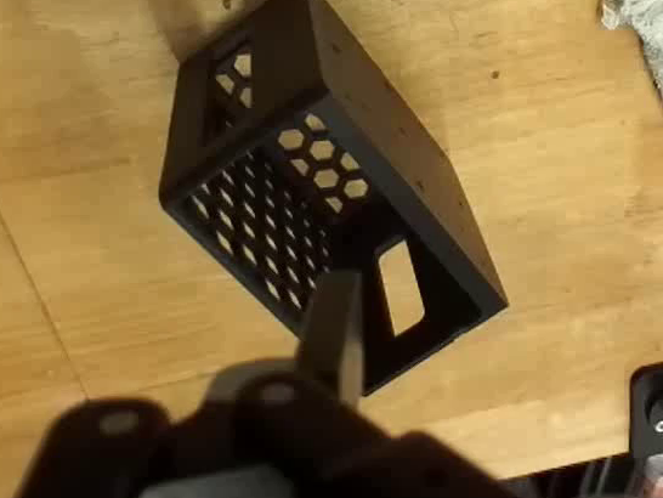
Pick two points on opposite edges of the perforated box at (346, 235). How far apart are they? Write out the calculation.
Physical size ≈ 17.9 cm
Opposite edges: (202, 48), (435, 351)
Apparent size = √((435 − 202)² + (351 − 48)²) = 382 px
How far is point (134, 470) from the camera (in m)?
0.10
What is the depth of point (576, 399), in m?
0.61
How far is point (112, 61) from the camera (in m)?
0.44
